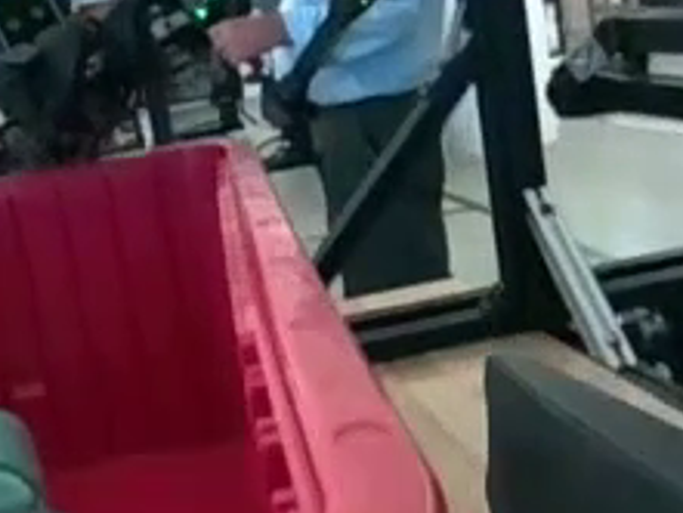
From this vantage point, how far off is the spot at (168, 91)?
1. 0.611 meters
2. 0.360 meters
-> 1
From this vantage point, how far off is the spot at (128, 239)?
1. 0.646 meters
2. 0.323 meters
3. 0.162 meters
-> 1
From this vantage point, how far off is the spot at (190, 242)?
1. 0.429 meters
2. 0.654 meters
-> 2
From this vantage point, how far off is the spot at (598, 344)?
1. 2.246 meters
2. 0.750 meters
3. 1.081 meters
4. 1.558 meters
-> 2
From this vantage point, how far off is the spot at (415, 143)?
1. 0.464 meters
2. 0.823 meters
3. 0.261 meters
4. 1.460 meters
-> 2
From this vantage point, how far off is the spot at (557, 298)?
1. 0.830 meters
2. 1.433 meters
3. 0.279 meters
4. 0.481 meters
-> 1
